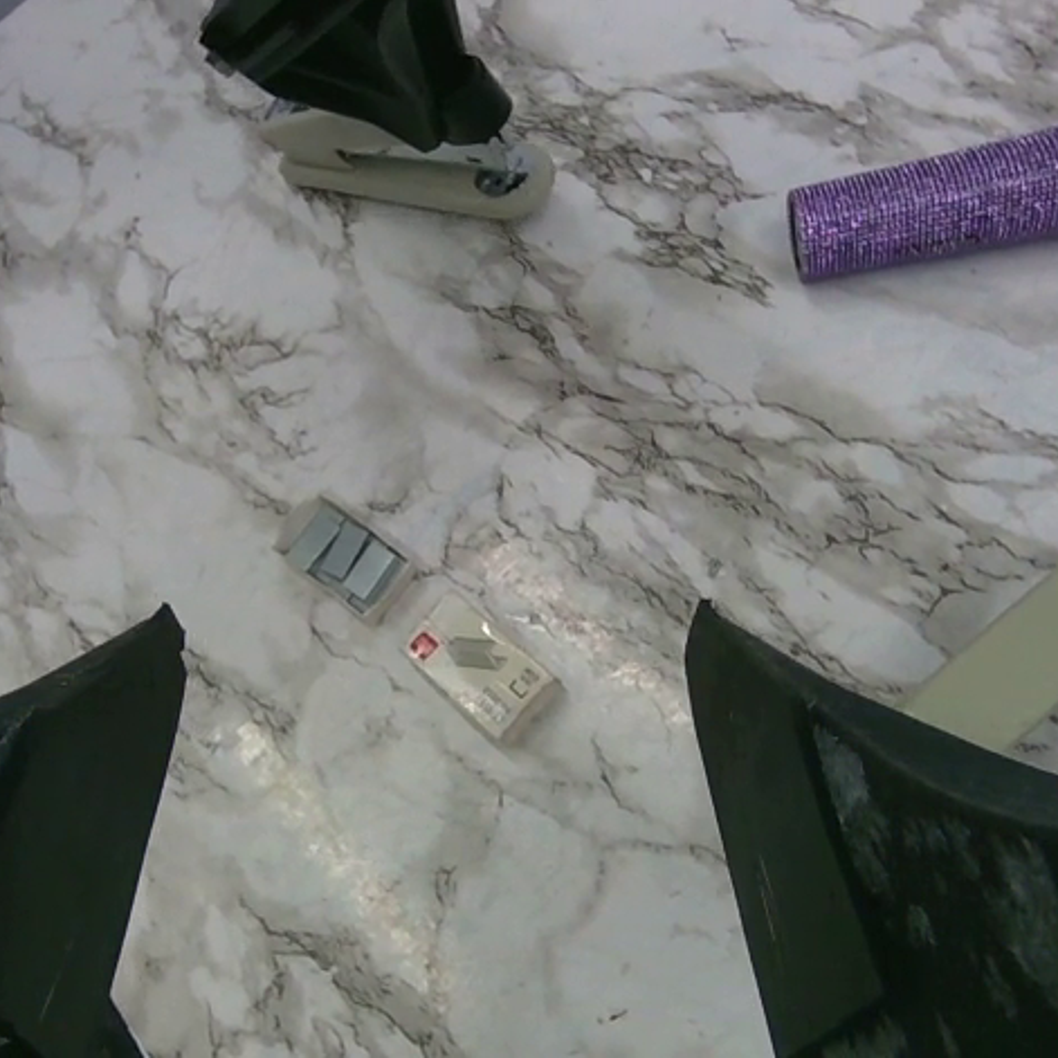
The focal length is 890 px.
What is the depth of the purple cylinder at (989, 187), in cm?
33.6
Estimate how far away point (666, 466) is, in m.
0.351
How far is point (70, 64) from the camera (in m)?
0.558
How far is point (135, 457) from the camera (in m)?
0.423
